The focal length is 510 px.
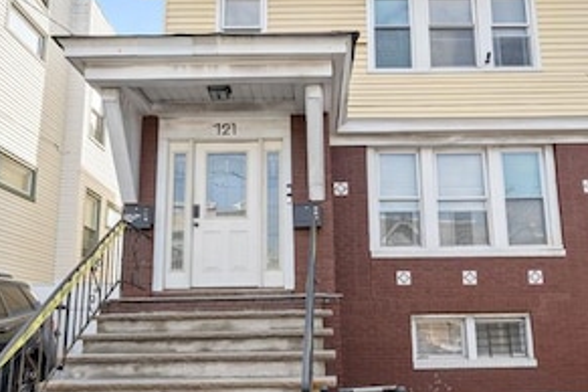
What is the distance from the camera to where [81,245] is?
12305mm

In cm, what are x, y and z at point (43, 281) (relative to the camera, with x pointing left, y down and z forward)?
(531, 191, 1126)

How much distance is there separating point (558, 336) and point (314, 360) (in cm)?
426

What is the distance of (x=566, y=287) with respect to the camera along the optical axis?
6881 millimetres

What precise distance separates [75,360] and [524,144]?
6.54m

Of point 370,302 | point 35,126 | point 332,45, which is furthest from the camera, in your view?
point 35,126

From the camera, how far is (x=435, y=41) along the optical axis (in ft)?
27.1

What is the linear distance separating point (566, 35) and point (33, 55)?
33.6ft

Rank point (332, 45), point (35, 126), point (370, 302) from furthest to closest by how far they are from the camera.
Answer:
1. point (35, 126)
2. point (370, 302)
3. point (332, 45)

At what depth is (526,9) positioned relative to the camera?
8268 mm

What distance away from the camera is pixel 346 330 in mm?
6863

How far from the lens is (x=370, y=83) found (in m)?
7.94

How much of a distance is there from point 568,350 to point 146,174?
20.2 ft

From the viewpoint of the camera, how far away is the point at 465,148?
7661 mm

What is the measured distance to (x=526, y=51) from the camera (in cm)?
809

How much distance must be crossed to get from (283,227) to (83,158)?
796 centimetres

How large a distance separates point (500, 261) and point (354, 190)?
231cm

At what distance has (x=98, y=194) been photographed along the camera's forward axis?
13.6 m

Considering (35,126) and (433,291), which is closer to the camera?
(433,291)

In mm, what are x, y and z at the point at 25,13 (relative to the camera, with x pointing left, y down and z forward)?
(5356, -3578, 11381)

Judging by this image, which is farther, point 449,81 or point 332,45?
point 449,81

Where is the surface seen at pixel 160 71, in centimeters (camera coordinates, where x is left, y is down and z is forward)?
(146, -134, 610)
